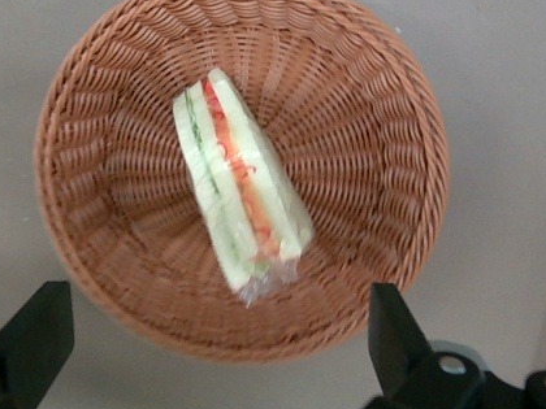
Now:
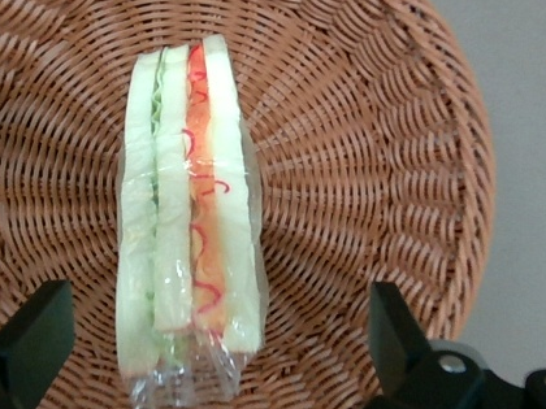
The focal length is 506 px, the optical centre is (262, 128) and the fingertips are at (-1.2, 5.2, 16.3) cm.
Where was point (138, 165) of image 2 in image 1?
[199, 174]
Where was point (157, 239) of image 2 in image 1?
[225, 214]
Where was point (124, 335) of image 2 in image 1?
[226, 270]
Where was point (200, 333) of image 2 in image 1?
[266, 256]
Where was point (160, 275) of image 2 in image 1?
[233, 233]
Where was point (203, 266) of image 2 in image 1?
[256, 219]
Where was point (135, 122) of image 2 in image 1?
[188, 148]
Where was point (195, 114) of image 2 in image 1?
[220, 129]
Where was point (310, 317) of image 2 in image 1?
[349, 218]
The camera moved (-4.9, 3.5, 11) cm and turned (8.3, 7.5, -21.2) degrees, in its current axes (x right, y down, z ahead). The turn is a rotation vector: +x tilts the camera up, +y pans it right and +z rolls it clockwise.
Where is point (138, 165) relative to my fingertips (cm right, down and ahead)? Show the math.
Match in image 1: (199, 174)
Lens distortion: small
Corrected for the turn = (199, 174) rotated by (-8.3, -7.5, 21.2) degrees = (103, 210)
Disparity in y = 210 − 165 = 45 px
Pixels from centre = 210 − 128 = 82 px
Depth = (focal length × move down − pixels from centre × move ahead) ÷ disparity = (506 × 3.5 − 82 × 11) ÷ 45 = (1771 − 902) ÷ 45 = 869 ÷ 45 = 19.3 cm
Right of the camera = (x − centre x) × depth ÷ focal length = (138 − 262) × 19.3 ÷ 506 = -4.7 cm
Down from the camera = (y − centre y) × depth ÷ focal length = (165 − 128) × 19.3 ÷ 506 = 1.4 cm
Offset = (right, down, depth) − fingertips = (-4.7, 1.4, 19.3) − (-1.2, 5.2, 16.3) = (-3.5, -3.8, 3.0) cm
Is that point where the fingertips would close? no
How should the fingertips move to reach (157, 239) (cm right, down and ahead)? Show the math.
Match in image 1: (225, 214)
Lens distortion: small
Corrected for the turn = (225, 214) rotated by (-8.3, -7.5, 21.2) degrees = (112, 260)
Disparity in x = 112 − 157 = -45 px
Pixels from centre = 112 − 262 = -150 px
Depth = (focal length × move right − pixels from centre × move ahead) ÷ disparity = (506 × (-4.9) − (-150) × 11) ÷ (-45) = (-2479.4 − (-1650)) ÷ (-45) = -829.4 ÷ (-45) = 18.4 cm
Right of the camera = (x − centre x) × depth ÷ focal length = (157 − 262) × 18.4 ÷ 506 = -3.8 cm
Down from the camera = (y − centre y) × depth ÷ focal length = (239 − 128) × 18.4 ÷ 506 = 4.0 cm
Offset = (right, down, depth) − fingertips = (-3.8, 4.0, 18.4) − (-1.2, 5.2, 16.3) = (-2.6, -1.2, 2.1) cm
Is that point where the fingertips would close? no
